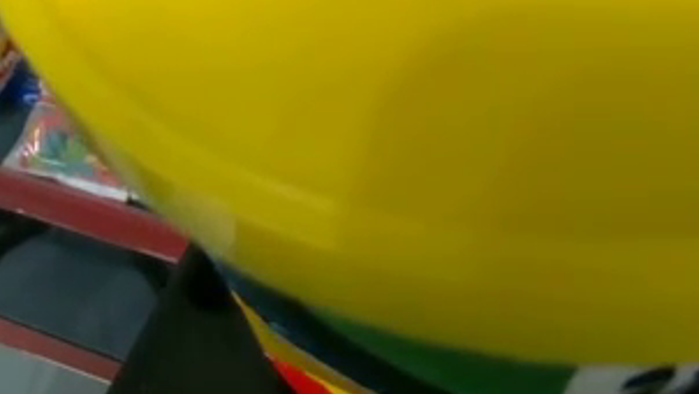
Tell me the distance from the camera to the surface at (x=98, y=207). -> 71.5cm
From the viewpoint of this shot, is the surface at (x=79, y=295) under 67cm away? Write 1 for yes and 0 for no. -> 0
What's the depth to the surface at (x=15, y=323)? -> 110.4cm
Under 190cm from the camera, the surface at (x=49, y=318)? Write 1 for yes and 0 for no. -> 1
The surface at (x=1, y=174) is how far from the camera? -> 73.2cm
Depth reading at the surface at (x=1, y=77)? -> 74.8cm
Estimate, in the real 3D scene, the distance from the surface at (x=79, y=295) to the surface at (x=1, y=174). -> 41.1cm
